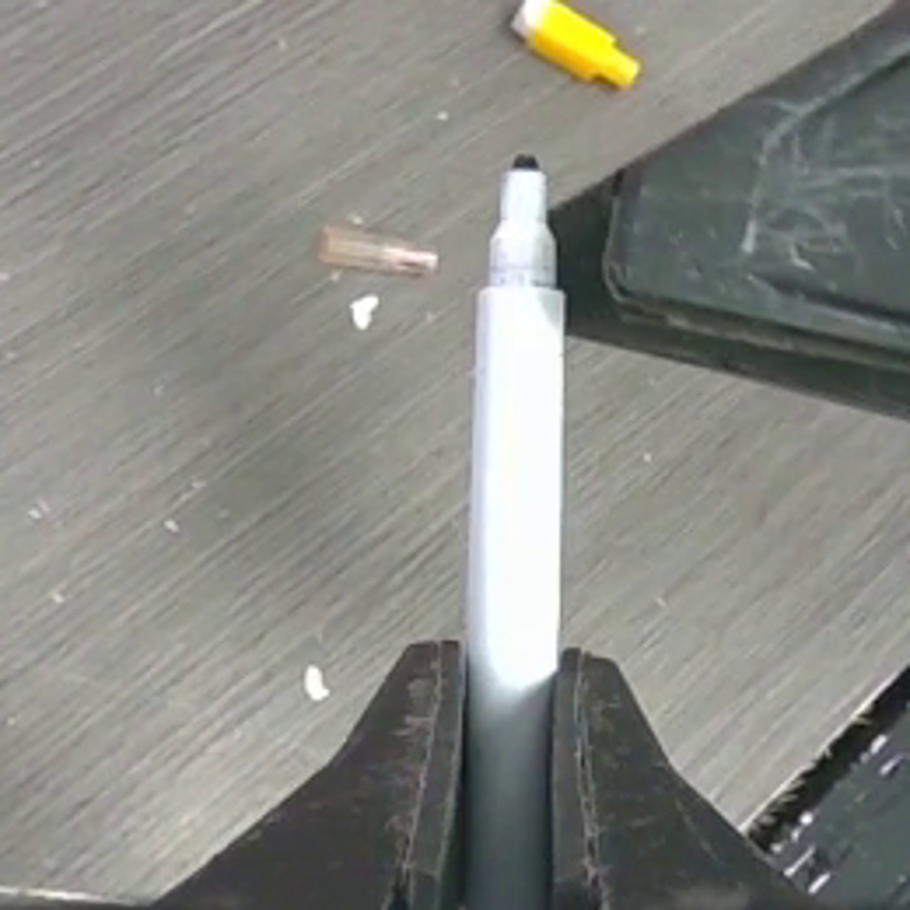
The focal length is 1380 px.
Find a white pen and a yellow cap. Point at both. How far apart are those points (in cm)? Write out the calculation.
White pen: at (519, 309), depth ≈ 13.6 cm
Yellow cap: at (572, 43), depth ≈ 42.0 cm
Gap across the image ≈ 12.7 cm
Depth gap = 42.0 − 13.6 = 28.4 cm
Distance = √(gap across the image² + depth gap²) = √(12.7² + 28.4²) = 31.1 cm
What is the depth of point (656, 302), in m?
0.125
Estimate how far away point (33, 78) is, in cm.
36.7
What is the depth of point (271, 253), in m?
0.385
